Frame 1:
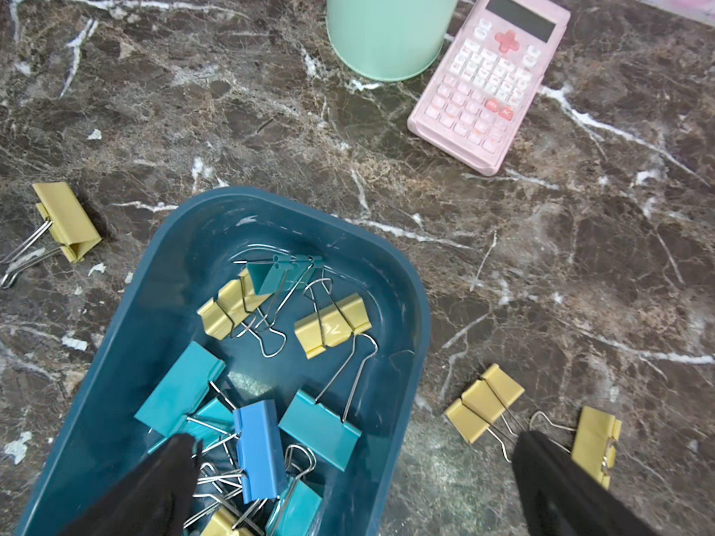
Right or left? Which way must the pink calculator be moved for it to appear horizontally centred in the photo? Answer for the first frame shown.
Left

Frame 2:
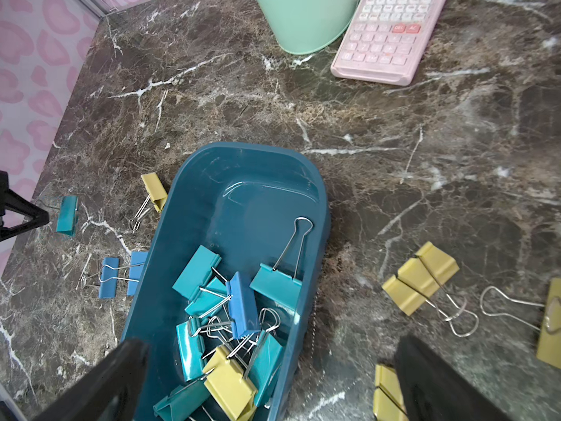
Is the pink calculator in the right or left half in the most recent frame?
Right

